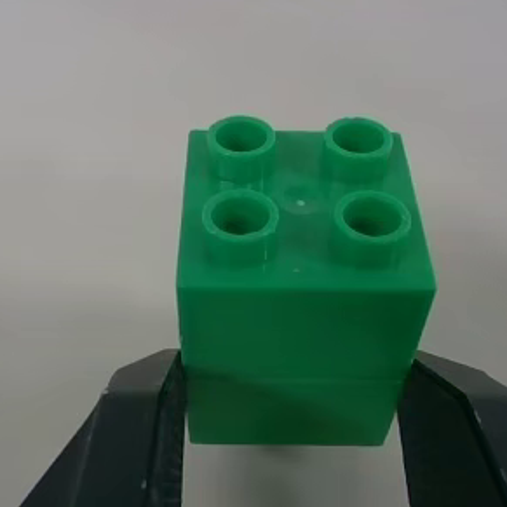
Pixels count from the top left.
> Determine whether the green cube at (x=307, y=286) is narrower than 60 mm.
Yes
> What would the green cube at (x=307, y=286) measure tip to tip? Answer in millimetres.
46 mm
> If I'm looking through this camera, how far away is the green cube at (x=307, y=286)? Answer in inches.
3.3 in
